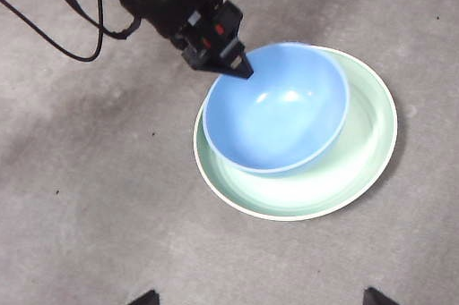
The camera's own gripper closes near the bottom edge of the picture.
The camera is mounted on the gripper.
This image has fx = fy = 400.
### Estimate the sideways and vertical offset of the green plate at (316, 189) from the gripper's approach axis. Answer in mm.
right 54, then down 55

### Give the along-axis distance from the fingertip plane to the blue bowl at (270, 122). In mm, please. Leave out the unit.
327

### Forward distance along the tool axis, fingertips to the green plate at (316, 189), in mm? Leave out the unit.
266

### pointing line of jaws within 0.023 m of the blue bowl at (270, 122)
Yep

